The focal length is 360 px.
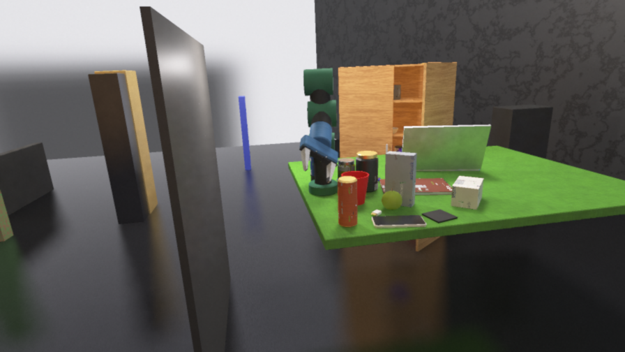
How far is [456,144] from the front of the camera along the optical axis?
1.401 meters

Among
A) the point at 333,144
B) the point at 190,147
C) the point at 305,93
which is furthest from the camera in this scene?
the point at 333,144

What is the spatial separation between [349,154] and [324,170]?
108.9cm

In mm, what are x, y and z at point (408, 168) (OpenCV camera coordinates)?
(290, -22, 1073)

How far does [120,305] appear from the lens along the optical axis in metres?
1.675

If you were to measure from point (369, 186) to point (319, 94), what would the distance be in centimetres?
37.4

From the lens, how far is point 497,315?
150.5 centimetres

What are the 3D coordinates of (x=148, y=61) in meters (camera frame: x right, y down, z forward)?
(-0.332, -0.233, 0.721)

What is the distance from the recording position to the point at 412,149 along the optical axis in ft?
4.704

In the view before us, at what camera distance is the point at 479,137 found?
1377 mm

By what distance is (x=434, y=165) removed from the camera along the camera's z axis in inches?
57.74

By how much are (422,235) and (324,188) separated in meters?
0.386

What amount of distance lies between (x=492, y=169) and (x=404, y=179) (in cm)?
60.9

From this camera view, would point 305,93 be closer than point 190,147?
No

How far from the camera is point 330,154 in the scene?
0.999 metres

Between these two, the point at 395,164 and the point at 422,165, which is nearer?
the point at 395,164

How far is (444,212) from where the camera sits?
103.6cm

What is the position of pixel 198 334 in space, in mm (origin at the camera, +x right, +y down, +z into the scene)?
(-291, 403, 905)

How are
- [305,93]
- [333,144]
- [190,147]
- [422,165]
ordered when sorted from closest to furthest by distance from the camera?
1. [190,147]
2. [305,93]
3. [333,144]
4. [422,165]

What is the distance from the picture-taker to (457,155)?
1429mm

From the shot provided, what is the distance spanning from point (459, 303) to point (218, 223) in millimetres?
1125

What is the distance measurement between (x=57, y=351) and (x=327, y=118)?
1.403 m
